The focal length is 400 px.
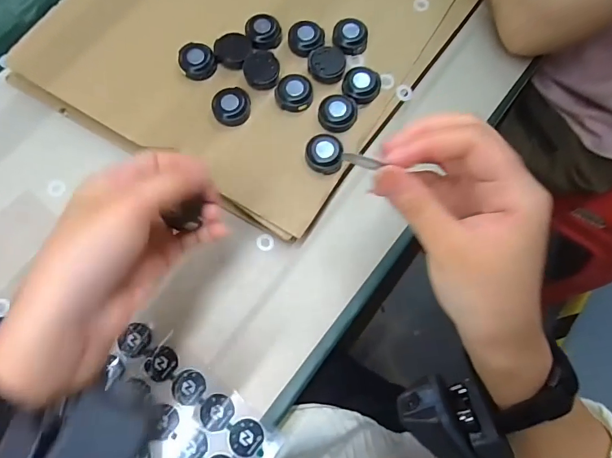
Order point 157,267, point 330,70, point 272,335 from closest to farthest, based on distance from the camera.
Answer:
point 157,267 < point 272,335 < point 330,70

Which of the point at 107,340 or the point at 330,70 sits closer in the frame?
the point at 107,340

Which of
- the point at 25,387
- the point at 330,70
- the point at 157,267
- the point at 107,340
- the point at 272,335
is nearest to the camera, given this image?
the point at 25,387

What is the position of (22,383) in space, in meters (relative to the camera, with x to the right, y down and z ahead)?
(-0.115, 0.063, 0.162)

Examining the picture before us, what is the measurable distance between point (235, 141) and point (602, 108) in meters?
0.392

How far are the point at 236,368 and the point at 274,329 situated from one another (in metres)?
0.039

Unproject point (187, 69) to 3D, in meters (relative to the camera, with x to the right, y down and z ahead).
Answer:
(-0.099, -0.132, 0.330)

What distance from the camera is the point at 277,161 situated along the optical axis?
1.044 feet

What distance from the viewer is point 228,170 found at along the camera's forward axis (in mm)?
311

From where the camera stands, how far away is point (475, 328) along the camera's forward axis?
0.182 m

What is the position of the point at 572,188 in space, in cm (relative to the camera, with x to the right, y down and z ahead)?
(34.0, -5.2, 50.6)

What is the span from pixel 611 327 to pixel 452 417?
199.0 cm

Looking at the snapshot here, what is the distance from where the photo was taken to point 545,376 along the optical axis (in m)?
0.199

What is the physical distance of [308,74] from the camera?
332 millimetres

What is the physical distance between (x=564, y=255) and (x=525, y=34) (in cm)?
72.1

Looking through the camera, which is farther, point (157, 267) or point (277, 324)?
point (277, 324)

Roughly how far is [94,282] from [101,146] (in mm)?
206

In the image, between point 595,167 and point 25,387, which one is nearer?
point 25,387

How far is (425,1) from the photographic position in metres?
0.355

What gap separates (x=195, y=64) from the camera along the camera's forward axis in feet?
1.076

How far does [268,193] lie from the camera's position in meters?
0.310

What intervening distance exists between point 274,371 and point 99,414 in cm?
15.6

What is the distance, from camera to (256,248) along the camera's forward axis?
0.316 metres
